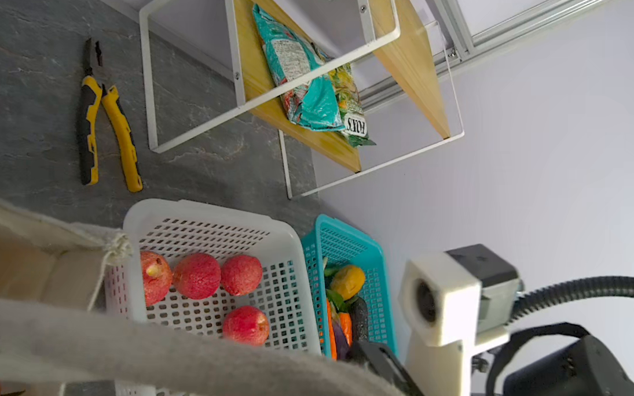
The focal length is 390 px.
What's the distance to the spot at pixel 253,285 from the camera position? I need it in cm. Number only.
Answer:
57.0
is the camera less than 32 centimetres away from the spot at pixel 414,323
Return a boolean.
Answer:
true
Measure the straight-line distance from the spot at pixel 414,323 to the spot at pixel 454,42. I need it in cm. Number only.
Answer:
71.4
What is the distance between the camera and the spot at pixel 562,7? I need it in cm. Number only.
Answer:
70.8
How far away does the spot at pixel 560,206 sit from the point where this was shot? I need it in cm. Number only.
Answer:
67.8
